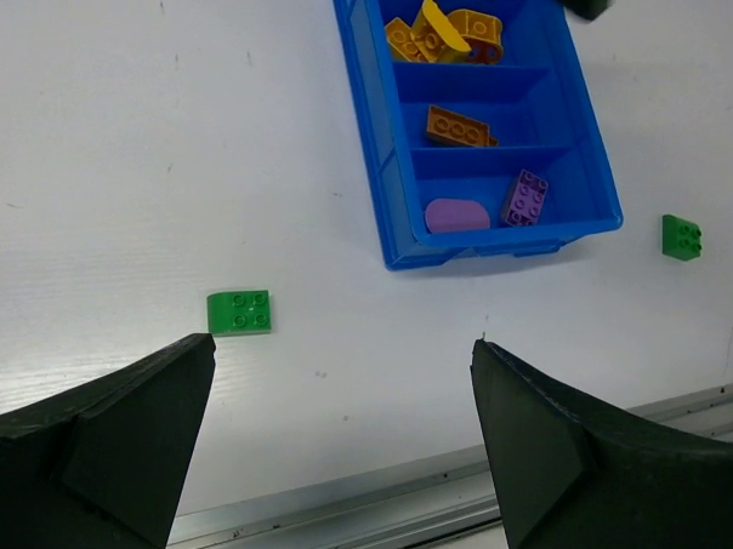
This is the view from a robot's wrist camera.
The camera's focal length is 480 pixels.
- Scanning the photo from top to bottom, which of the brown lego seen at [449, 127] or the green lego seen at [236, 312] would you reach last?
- The green lego.
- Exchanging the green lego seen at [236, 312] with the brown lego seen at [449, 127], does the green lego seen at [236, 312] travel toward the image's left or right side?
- Right.
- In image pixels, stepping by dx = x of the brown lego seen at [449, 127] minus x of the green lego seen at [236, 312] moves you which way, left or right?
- Right.
